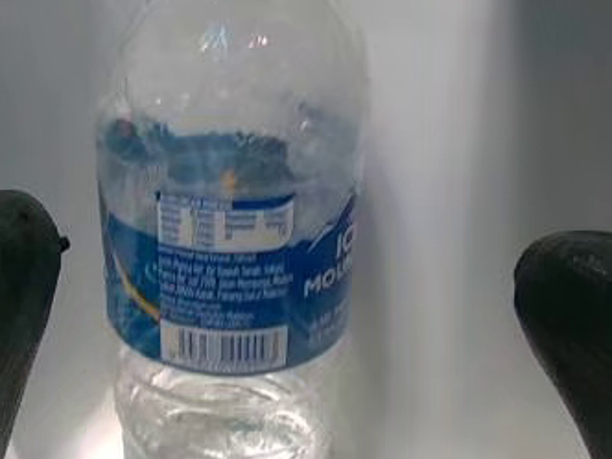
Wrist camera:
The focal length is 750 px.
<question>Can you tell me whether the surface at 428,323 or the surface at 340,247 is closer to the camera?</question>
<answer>the surface at 340,247</answer>
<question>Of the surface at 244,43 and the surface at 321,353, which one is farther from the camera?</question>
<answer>the surface at 321,353</answer>
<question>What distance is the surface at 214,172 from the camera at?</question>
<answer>14.6 centimetres</answer>
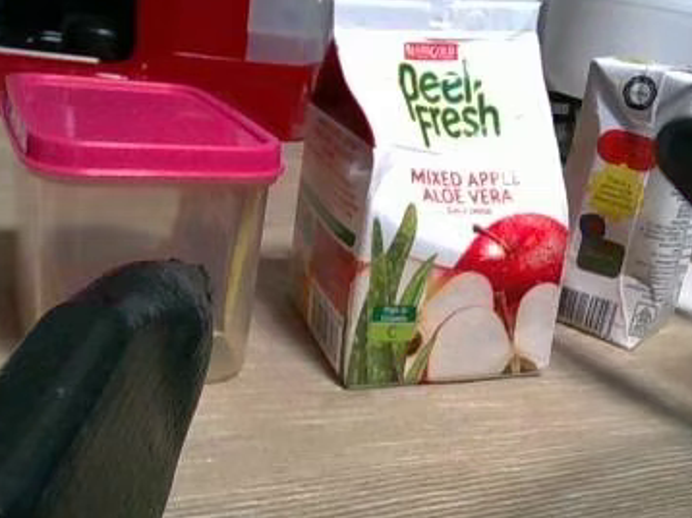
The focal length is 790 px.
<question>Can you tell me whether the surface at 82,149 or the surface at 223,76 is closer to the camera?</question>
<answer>the surface at 82,149</answer>
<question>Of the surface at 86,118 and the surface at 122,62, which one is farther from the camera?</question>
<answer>the surface at 122,62</answer>
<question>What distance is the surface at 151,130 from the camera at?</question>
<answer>19.7 centimetres</answer>
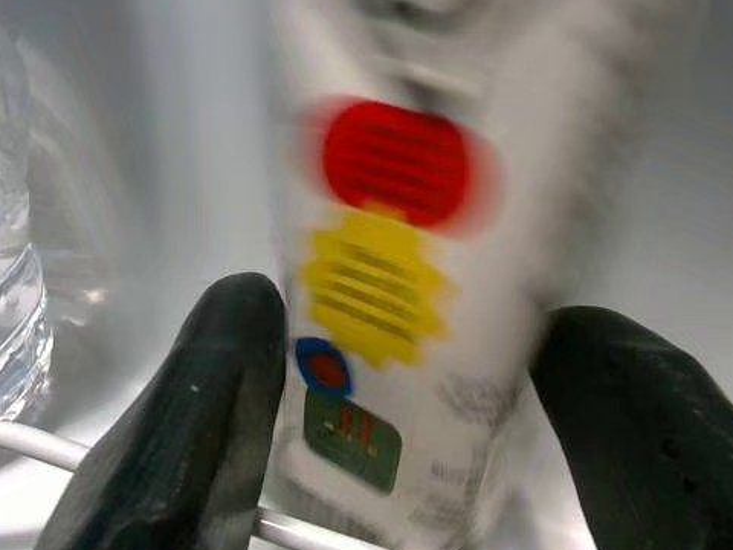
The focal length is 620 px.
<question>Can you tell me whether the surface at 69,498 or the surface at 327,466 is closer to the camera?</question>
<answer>the surface at 69,498</answer>
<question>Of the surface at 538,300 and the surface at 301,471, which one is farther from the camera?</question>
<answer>the surface at 301,471</answer>
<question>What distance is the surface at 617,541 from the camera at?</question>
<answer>7.3 centimetres</answer>
